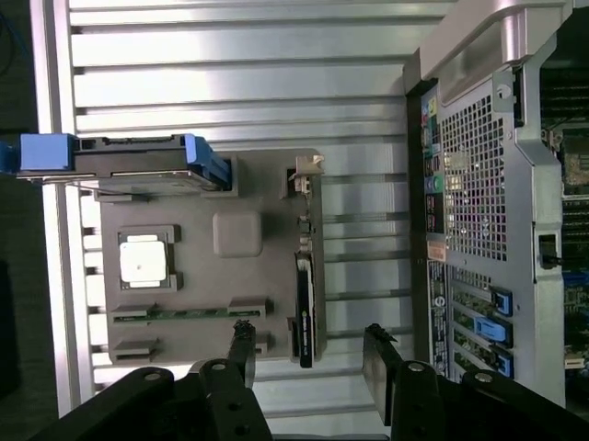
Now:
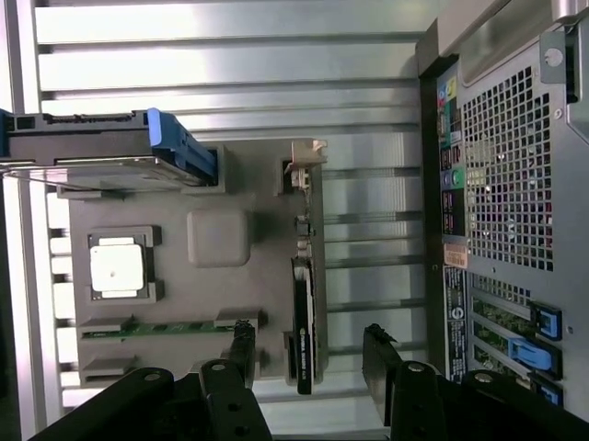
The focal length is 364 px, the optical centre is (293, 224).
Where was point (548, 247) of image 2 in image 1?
[503, 242]
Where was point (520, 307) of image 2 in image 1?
[484, 292]
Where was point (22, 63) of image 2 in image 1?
[59, 83]
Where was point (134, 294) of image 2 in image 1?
[158, 284]
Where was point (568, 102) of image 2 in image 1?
[515, 126]
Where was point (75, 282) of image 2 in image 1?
[106, 274]
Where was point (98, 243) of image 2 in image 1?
[126, 240]
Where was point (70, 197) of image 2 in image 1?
[102, 200]
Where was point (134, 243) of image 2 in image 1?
[158, 239]
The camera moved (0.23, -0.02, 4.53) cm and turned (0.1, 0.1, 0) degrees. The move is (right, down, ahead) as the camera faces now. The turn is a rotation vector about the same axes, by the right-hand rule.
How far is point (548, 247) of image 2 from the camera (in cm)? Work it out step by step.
Match in image 1: (503, 242)
Lens distortion: small
Without the rotation = (503, 242) rotated by (-0.1, -0.1, 0) degrees = (502, 243)
Shift in x = 502 - 548 = -46 px
Pixels from centre = 502 - 293 = 209 px
Depth = (focal length * move right - pixels from centre * move ahead) / shift = (364 * 0.23 - 209 * 4.53) / (-46) = (83.72 - 946.77) / (-46) = -863.05 / (-46) = 18.8 cm
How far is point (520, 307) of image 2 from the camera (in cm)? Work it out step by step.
Match in image 1: (484, 292)
Lens distortion: small
Without the rotation = (484, 292) rotated by (-0.1, -0.1, 0) degrees = (483, 293)
Shift in x = 483 - 520 = -37 px
Pixels from centre = 483 - 293 = 190 px
Depth = (focal length * move right - pixels from centre * move ahead) / shift = (364 * 0.23 - 190 * 4.53) / (-37) = (83.72 - 860.7) / (-37) = -776.98 / (-37) = 21.0 cm
